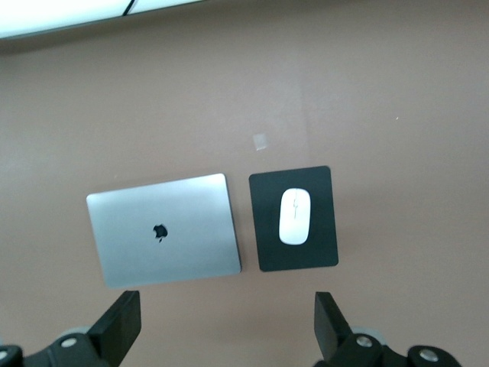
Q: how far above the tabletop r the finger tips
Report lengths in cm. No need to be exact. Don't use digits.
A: forty-four centimetres
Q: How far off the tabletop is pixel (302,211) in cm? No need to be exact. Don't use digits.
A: two centimetres
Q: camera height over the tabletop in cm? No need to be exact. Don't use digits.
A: fifty-nine centimetres
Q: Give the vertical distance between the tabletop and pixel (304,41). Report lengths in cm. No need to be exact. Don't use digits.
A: zero centimetres
